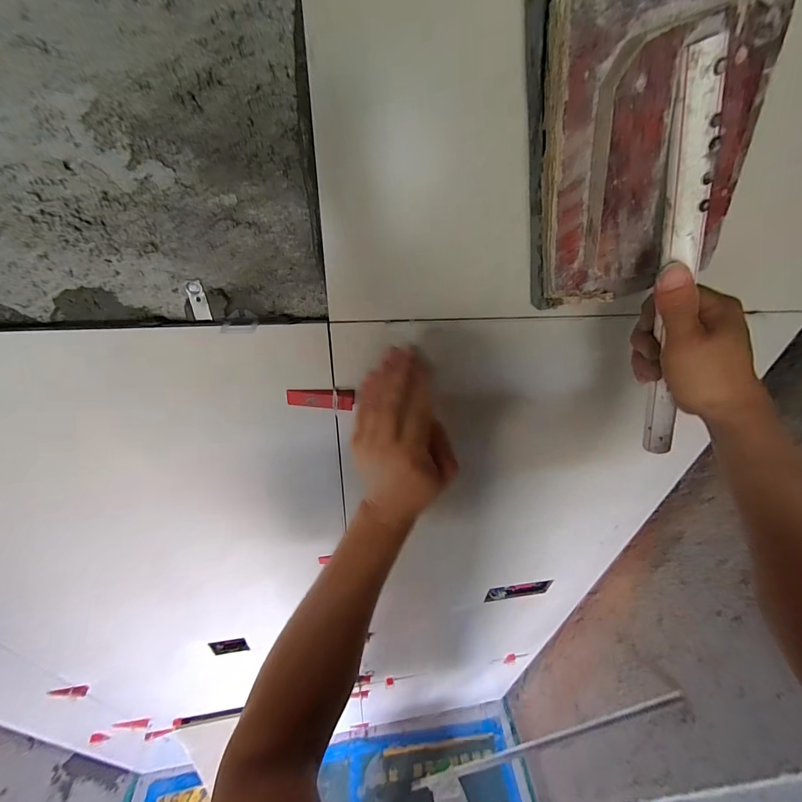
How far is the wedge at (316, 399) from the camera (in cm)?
38.9
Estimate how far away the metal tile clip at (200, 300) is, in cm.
32.8
